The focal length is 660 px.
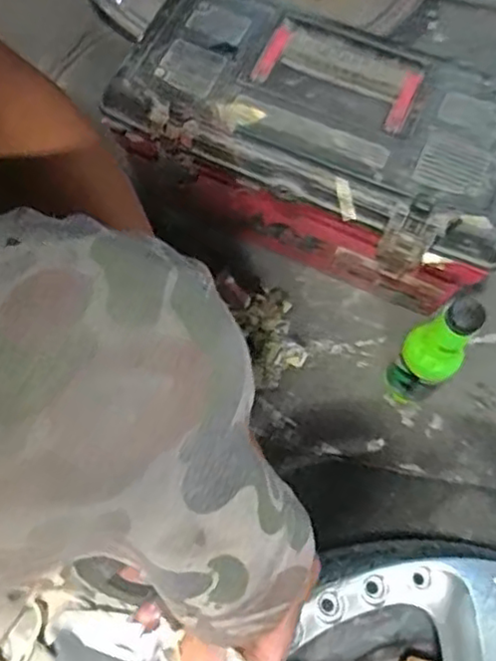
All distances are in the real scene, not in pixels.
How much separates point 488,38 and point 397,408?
593 mm

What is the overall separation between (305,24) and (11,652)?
0.67m

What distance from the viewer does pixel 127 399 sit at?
0.18 metres

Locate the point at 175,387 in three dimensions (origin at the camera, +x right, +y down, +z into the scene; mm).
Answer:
(-21, 17, 194)

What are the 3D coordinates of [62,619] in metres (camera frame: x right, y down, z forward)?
(-0.175, 0.270, 0.628)

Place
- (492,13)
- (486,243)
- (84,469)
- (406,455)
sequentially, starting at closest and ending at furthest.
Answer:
1. (84,469)
2. (486,243)
3. (406,455)
4. (492,13)

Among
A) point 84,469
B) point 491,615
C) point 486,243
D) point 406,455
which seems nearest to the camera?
point 84,469

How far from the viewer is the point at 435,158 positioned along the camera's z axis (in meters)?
0.62

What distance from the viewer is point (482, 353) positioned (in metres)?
0.78

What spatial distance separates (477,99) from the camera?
648 mm

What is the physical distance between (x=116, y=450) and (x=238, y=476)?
5.1 centimetres

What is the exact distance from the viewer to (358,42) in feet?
2.22

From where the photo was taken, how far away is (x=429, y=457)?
73.2 centimetres

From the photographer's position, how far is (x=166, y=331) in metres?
0.20

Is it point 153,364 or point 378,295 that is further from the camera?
point 378,295

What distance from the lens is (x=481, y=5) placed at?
3.239 ft

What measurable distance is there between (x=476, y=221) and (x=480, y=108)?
12.8cm

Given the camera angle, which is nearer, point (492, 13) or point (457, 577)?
point (457, 577)

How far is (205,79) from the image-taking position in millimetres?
641

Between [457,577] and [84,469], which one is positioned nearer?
[84,469]

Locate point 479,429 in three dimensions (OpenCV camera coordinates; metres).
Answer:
(0.252, 0.107, 0.748)

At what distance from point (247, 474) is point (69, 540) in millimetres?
60

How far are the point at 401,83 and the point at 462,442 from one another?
0.38 meters
